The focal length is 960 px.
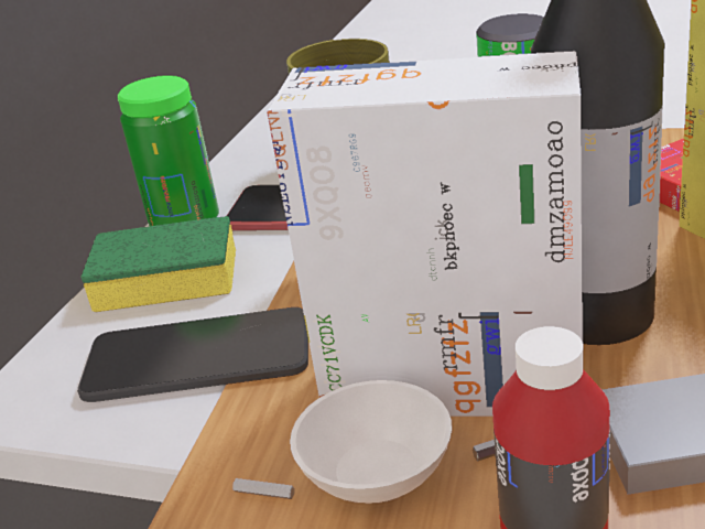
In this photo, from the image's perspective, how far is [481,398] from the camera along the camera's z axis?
0.56m

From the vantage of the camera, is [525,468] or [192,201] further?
[192,201]

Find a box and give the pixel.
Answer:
(432, 216)

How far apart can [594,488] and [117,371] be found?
0.34 m

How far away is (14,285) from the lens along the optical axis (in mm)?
1052

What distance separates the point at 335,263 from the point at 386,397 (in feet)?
0.29

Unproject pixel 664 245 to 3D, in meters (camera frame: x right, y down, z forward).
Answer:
(0.232, -0.014, 0.708)

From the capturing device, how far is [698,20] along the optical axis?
0.64 metres

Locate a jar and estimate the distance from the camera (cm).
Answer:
[167, 151], 77.6 cm

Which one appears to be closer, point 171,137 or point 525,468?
point 525,468

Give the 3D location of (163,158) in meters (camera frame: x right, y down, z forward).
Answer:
(-0.151, -0.085, 0.778)

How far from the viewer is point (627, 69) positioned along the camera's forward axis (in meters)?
0.52

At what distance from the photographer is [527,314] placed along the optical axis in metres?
0.53

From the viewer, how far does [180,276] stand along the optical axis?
0.72 metres

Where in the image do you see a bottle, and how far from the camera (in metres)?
(552,438), 0.426 metres

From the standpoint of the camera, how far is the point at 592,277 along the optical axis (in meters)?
0.59

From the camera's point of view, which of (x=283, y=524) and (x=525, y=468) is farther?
(x=283, y=524)

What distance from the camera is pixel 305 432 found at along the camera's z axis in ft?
1.78

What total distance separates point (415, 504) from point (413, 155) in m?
0.19

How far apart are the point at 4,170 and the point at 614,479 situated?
752 mm
